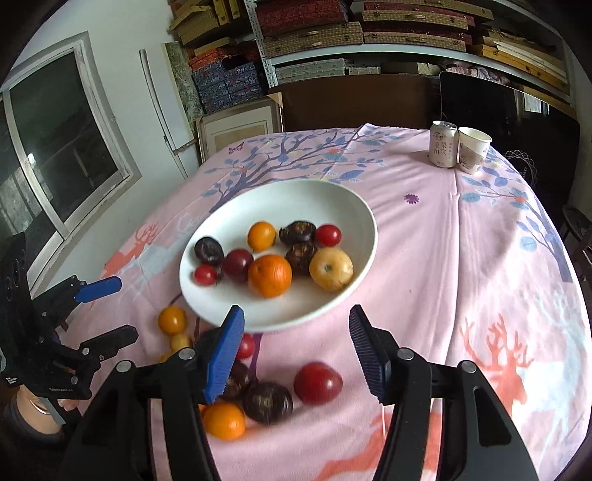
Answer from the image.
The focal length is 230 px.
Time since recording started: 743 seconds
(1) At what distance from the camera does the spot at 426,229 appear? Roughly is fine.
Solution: From the viewpoint of this photo, the spot at 426,229 is 0.27 m away.
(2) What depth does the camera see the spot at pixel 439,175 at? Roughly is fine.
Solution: The image puts the spot at pixel 439,175 at a depth of 0.36 m.
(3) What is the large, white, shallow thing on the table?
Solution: A plate
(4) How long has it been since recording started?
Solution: It has been 743 seconds since recording started.
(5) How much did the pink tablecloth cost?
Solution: Can't tell from the photo.
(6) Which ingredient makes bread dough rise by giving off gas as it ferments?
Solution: Yeast
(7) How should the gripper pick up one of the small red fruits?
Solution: Close the jaws gently around its sides so the skin isn't crushed.
